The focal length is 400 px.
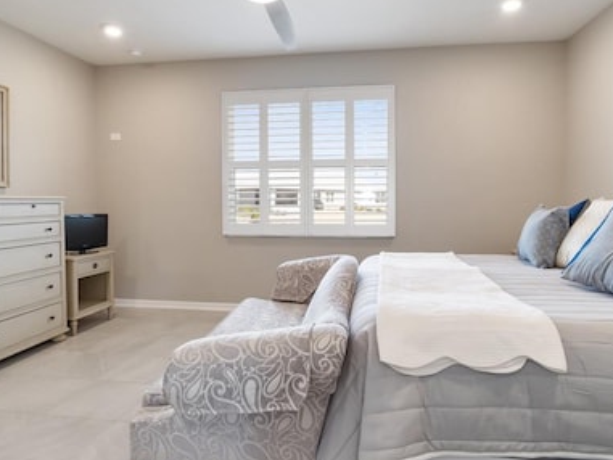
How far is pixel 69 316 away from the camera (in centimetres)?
360

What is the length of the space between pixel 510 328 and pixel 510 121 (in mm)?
3001

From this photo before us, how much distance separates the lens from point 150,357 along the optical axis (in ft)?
9.98

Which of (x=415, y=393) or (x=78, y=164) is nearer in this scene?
(x=415, y=393)

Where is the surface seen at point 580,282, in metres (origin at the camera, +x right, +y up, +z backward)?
(1.24, -0.23, -1.83)

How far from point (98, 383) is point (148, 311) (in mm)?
1633

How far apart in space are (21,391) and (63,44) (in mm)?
2921

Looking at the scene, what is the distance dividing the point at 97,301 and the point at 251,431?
3278 mm

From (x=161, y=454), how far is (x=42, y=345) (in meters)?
2.48

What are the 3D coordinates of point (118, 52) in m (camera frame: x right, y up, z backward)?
(-1.81, 1.73, -3.80)

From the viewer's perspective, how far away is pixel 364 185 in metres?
3.90

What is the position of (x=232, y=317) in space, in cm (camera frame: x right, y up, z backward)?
(-39, -46, -222)

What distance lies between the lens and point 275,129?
3964 millimetres

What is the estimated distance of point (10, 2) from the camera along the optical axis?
2.82 metres

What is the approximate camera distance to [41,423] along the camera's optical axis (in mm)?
2191

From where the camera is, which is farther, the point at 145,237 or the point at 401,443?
the point at 145,237

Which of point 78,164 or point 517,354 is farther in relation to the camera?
point 78,164

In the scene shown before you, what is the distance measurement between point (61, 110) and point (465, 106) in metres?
3.85

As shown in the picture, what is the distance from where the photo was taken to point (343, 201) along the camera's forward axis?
394cm

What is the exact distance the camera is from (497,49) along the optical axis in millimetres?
3569

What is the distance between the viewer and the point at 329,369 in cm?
124

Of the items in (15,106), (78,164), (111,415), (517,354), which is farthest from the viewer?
(78,164)

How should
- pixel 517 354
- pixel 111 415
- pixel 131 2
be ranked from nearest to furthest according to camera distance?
pixel 517 354 < pixel 111 415 < pixel 131 2
